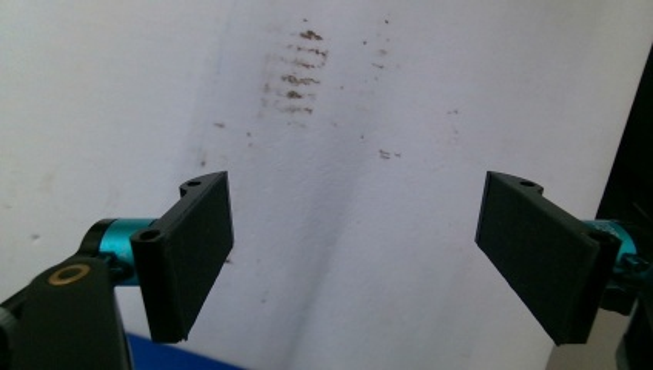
> Which has more distance from the camera: point 578,339 or point 621,40?
A: point 578,339
B: point 621,40
B
> Report the depth value at the smudges seen at 298,70.
A: 249 millimetres
B: 495 millimetres
A
> How far away from the viewer does point 459,273 sit?
A: 255 millimetres
B: 522 millimetres
A
